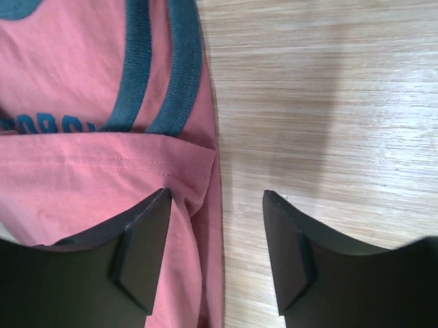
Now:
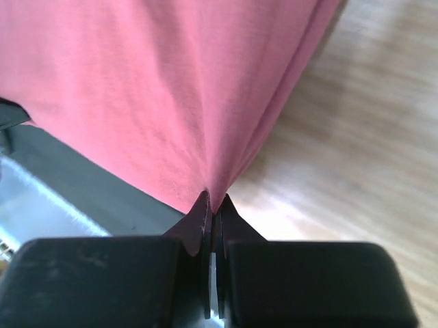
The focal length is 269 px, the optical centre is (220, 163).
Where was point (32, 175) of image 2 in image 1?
out of view
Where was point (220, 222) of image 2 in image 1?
on the gripper
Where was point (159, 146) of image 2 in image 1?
out of view
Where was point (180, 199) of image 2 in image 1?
out of view
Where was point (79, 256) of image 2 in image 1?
on the gripper
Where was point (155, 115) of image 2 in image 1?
out of view
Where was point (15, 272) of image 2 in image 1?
on the gripper
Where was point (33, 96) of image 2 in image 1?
out of view
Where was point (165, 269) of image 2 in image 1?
on the gripper
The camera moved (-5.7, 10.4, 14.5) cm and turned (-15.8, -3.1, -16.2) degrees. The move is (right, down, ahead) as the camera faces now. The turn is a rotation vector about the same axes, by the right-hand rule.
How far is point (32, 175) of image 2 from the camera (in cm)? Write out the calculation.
Same point in image 1: out of view, so can't triangulate
Depth by eye ≈ 35.4 cm
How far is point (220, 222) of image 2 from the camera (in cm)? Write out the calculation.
Same point in image 1: it moves with the camera, so can't triangulate
Depth by eye ≈ 9.7 cm
